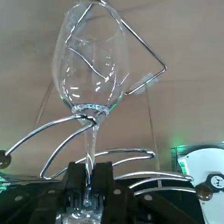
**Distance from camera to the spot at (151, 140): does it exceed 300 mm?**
Yes.

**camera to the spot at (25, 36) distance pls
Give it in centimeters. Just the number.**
33.8

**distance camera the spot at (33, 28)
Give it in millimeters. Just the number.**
326

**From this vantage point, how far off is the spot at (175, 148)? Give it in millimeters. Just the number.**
650

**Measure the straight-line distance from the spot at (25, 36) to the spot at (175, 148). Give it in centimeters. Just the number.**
57.0

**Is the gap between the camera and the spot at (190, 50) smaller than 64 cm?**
Yes.

